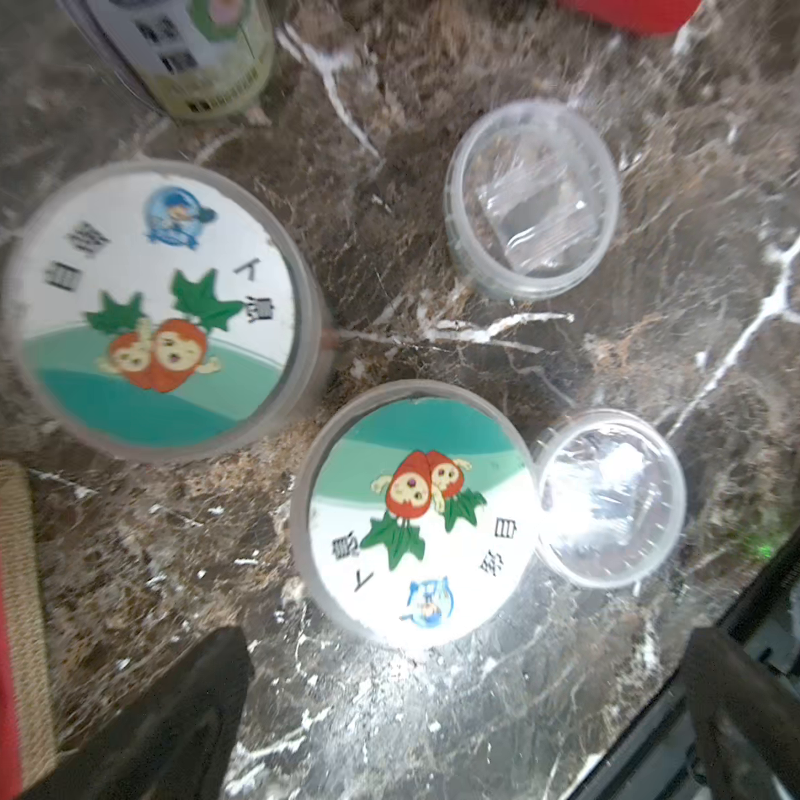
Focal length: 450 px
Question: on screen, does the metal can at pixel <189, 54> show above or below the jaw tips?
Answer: above

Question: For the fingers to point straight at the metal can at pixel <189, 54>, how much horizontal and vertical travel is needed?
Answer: 107 mm to the left / 122 mm up

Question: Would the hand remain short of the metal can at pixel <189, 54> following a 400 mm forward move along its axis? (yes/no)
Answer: no

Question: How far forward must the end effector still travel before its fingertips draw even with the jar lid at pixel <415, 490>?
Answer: 56 mm

